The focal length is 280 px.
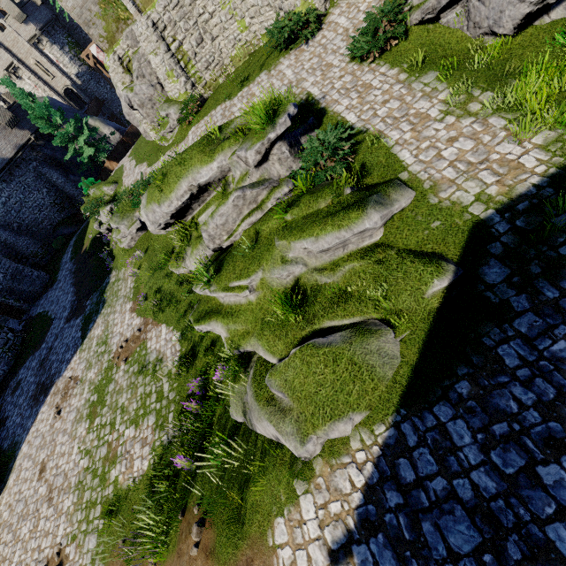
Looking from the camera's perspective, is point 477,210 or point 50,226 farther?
point 50,226

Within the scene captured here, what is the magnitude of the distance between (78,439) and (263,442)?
444 inches

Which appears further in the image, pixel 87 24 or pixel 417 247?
pixel 87 24

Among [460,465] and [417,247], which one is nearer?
[460,465]

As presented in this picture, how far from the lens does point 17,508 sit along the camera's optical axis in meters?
12.5

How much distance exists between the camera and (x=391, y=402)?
4859 mm

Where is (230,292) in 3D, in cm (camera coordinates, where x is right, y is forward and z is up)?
(-140, 753, -25)

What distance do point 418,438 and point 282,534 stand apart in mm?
2875

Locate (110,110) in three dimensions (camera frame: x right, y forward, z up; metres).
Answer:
(-27.19, 44.50, 27.05)

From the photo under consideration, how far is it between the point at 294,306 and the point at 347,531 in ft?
13.0

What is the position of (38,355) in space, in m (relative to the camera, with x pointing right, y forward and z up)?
(-17.89, 20.70, -5.34)

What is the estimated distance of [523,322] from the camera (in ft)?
14.5

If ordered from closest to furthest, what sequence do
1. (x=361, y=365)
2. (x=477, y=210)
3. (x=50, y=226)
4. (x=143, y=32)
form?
1. (x=361, y=365)
2. (x=477, y=210)
3. (x=143, y=32)
4. (x=50, y=226)

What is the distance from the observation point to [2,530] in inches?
488

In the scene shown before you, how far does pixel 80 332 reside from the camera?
58.3ft

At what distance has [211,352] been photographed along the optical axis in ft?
34.7

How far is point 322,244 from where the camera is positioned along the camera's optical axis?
6262mm

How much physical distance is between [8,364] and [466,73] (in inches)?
1308

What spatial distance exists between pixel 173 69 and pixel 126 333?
15.0 m

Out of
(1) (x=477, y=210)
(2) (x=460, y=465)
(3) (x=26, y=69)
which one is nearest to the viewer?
(2) (x=460, y=465)

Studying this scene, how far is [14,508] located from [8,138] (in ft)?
111

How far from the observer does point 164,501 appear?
8383mm

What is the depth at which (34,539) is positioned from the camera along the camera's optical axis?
1102 cm
